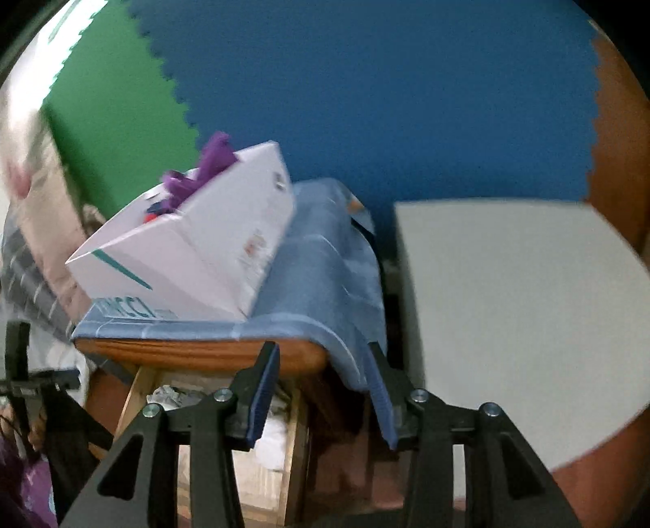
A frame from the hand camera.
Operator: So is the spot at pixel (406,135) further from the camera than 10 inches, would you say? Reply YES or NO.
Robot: YES
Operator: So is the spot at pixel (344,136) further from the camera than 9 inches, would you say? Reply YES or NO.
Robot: YES
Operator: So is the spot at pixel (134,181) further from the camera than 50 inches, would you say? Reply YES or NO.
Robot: NO
